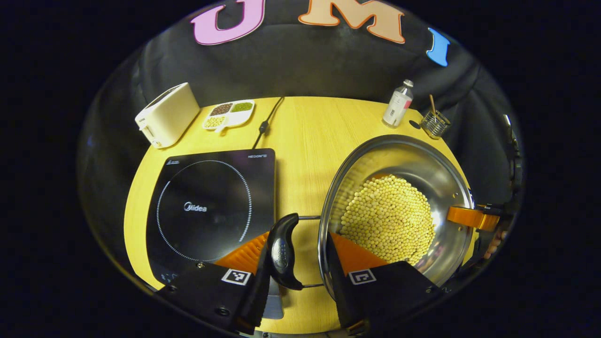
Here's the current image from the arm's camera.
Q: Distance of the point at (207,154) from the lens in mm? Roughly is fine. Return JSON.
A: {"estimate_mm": 255}
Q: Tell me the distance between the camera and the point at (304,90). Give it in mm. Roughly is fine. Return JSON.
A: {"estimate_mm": 454}
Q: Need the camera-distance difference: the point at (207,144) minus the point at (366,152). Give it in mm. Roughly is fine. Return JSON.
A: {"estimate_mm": 168}
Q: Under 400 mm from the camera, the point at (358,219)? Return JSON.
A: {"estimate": true}
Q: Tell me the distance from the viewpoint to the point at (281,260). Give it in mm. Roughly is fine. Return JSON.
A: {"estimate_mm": 91}
